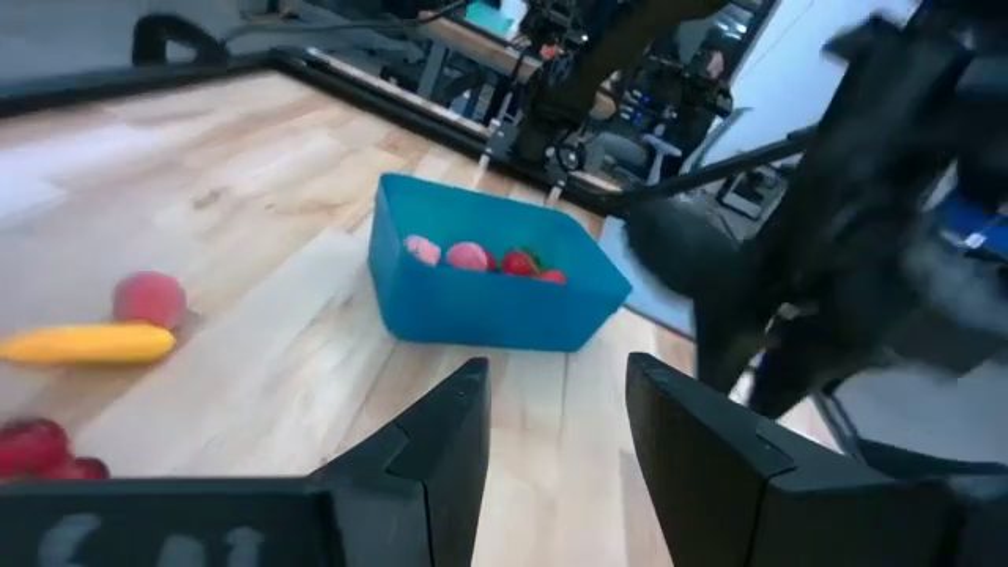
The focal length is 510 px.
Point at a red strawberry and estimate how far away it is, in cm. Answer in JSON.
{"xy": [33, 438], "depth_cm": 19.2}
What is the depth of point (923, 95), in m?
0.211
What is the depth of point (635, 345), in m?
0.464
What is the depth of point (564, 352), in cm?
41.1
